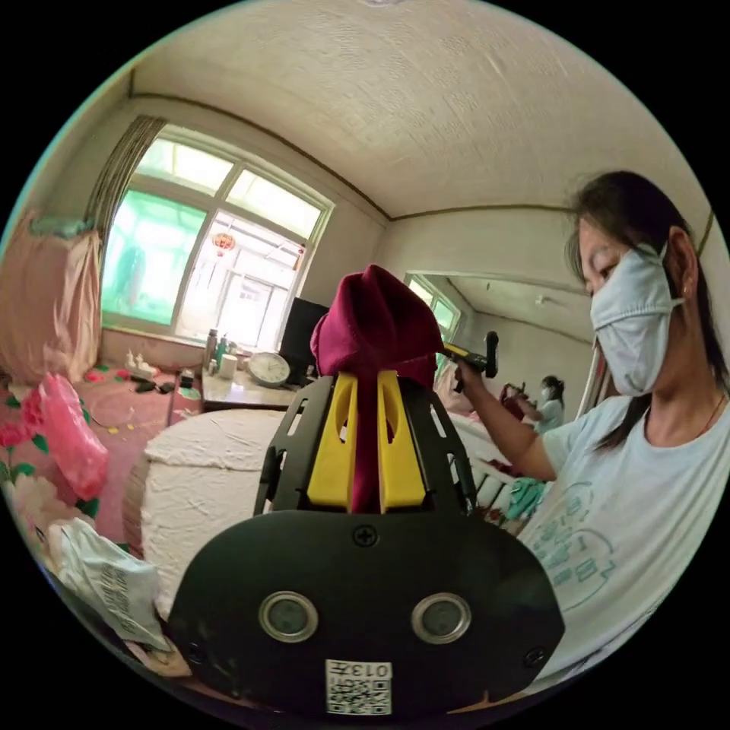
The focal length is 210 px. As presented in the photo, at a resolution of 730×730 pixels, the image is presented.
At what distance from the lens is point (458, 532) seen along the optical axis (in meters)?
0.045

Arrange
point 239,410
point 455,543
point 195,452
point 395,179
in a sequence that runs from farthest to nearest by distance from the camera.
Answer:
point 395,179 → point 239,410 → point 195,452 → point 455,543

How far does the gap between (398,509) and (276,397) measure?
1.527 meters

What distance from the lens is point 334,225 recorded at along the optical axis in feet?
6.278

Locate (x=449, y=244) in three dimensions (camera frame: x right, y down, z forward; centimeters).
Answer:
(81.2, -126.1, 183.1)

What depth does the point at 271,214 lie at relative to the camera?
1.552m

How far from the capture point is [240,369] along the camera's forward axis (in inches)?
64.71

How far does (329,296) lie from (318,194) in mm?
1086

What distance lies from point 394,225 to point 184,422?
112.13 inches

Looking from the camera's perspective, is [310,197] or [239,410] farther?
[310,197]

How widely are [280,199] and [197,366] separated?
1689 mm

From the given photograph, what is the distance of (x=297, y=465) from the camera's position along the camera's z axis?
69 millimetres

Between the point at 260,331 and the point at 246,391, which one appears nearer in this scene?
the point at 246,391

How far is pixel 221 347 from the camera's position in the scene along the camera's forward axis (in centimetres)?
141.1

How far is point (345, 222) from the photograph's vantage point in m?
1.985

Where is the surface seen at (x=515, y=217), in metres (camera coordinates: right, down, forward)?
(1.356, -1.397, 1.366)

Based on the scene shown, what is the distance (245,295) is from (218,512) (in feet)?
6.232

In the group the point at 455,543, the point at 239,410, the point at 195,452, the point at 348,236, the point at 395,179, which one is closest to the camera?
the point at 455,543

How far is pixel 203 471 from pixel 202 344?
122.8cm

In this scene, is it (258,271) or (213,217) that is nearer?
(213,217)

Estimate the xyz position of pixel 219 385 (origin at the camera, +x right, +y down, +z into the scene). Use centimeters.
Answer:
(-99.6, 10.2, 122.7)

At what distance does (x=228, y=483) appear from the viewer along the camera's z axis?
0.602m

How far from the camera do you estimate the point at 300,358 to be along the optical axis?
185.6 cm
